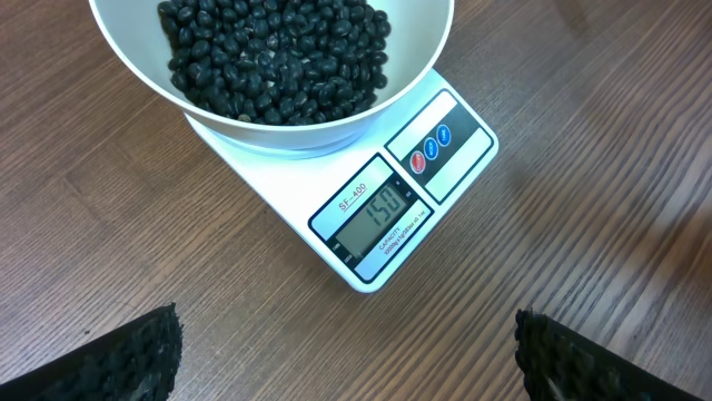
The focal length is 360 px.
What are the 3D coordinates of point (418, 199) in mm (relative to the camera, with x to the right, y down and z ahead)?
(42, -1, 244)

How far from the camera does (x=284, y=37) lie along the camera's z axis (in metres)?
0.217

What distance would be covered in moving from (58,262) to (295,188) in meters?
0.150

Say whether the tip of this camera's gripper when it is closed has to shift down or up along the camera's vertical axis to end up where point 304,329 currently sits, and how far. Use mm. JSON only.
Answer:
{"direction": "down", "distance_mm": 48}

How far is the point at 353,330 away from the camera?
23.6 centimetres

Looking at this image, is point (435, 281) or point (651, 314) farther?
point (651, 314)

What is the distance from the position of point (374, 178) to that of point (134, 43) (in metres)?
0.148

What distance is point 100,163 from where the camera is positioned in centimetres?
23.4

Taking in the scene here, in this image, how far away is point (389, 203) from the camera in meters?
0.239

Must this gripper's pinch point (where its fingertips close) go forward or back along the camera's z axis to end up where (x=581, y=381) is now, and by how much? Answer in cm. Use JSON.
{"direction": "back", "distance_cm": 2.2}

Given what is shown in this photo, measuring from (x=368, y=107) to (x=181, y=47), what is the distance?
113mm

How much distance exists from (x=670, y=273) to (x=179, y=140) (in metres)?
0.387

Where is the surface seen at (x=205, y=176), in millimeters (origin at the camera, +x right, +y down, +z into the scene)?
(-102, -17, 242)

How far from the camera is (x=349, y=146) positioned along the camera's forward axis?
238 mm

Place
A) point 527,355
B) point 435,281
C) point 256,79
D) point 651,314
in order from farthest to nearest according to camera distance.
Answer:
1. point 651,314
2. point 435,281
3. point 256,79
4. point 527,355

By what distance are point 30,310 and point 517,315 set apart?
30.9cm

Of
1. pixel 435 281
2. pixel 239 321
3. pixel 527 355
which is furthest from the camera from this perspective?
pixel 435 281

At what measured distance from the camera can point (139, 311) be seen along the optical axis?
0.218 m

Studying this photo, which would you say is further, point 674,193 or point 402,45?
point 674,193

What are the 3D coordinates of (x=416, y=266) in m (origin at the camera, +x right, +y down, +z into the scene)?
(0.042, 0.046, 0.253)

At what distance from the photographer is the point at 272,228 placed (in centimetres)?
24.2

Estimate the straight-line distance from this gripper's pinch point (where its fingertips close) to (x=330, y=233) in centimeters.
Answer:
13.3

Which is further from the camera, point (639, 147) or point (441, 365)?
point (639, 147)

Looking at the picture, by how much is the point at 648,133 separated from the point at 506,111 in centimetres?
13.5

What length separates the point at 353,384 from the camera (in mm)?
229

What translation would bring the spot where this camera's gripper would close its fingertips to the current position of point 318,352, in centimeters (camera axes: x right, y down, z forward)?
(-2.3, 6.2, 13.4)

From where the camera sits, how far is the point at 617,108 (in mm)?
313
